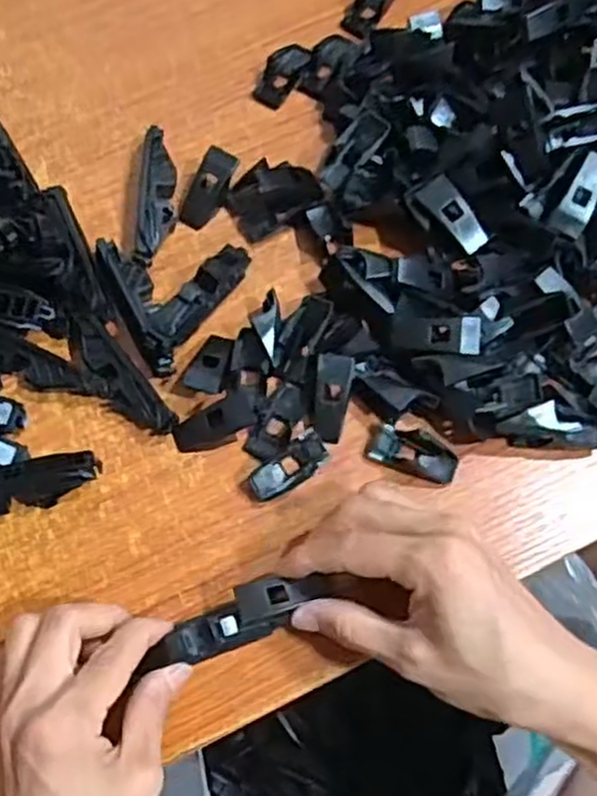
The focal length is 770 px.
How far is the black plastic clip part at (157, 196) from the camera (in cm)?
40.8
